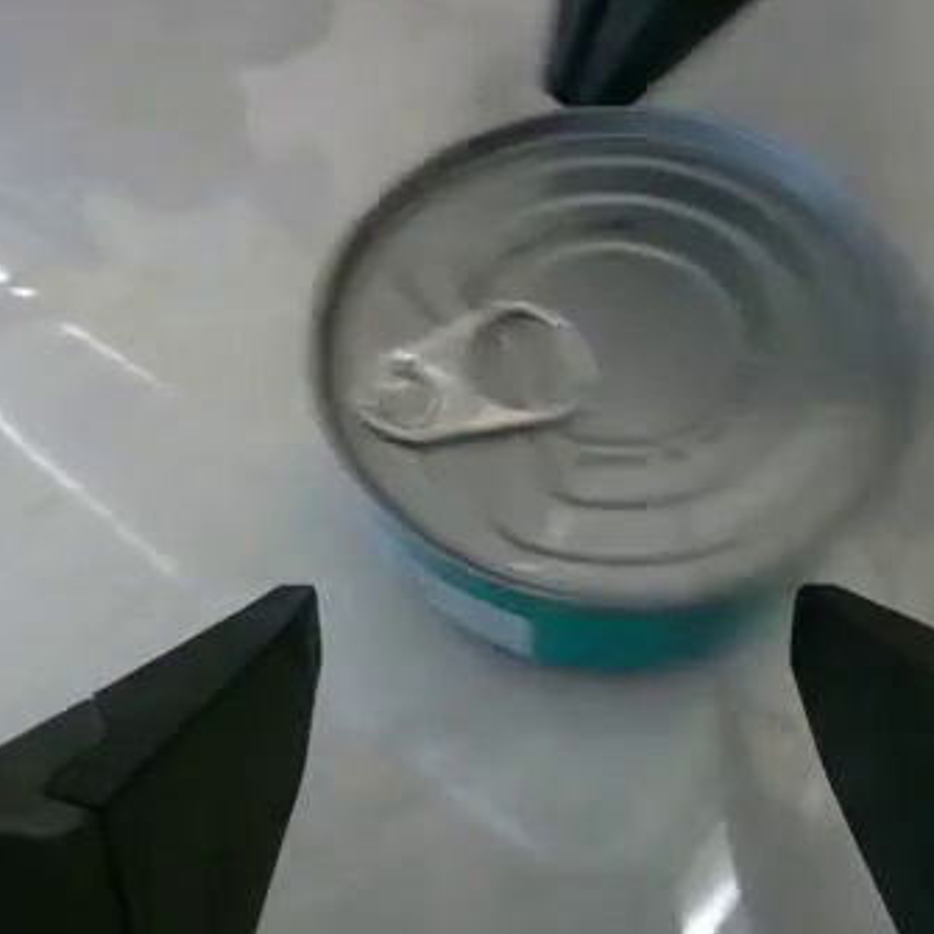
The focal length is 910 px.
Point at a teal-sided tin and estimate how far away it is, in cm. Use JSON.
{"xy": [620, 316], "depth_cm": 13.0}
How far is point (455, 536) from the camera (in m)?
0.116
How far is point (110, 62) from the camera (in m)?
0.216
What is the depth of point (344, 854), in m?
0.129
